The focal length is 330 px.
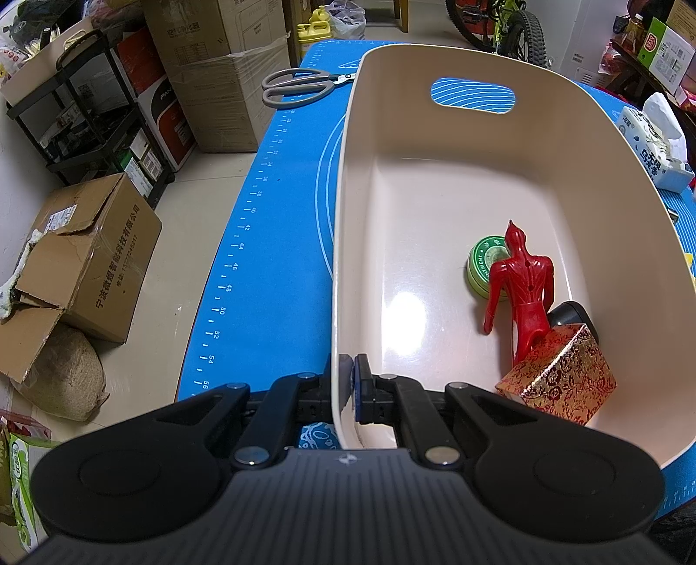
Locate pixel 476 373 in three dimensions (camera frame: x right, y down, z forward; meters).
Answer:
(0.090, 0.063, 0.210)

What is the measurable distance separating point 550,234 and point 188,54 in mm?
944

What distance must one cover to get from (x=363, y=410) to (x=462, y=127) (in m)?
0.276

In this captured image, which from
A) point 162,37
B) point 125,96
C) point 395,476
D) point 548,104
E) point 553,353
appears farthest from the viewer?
point 125,96

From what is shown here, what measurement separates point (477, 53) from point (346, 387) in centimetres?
27.2

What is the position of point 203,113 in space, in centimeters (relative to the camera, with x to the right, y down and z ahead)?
(-46.3, -53.9, 85.3)

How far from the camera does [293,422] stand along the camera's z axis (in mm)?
82

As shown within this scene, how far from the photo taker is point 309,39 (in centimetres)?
109.0

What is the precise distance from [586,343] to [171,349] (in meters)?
0.801

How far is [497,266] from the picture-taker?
0.667ft

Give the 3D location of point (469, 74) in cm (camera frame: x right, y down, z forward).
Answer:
(10.4, -18.2, 22.5)

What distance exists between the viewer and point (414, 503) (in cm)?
4.4

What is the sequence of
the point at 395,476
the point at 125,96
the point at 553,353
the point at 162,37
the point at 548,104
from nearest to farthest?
the point at 395,476
the point at 553,353
the point at 548,104
the point at 162,37
the point at 125,96

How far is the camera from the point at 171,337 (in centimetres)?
71.1

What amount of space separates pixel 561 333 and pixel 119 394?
35.16 inches

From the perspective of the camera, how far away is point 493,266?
0.206m

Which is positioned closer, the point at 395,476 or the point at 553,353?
the point at 395,476

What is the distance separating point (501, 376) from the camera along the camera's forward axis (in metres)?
0.207

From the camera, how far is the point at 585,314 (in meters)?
0.200

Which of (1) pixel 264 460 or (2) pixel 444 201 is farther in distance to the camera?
(2) pixel 444 201

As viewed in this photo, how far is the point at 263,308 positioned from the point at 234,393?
0.163 m

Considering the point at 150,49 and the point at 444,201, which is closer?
the point at 444,201

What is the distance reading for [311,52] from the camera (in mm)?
441
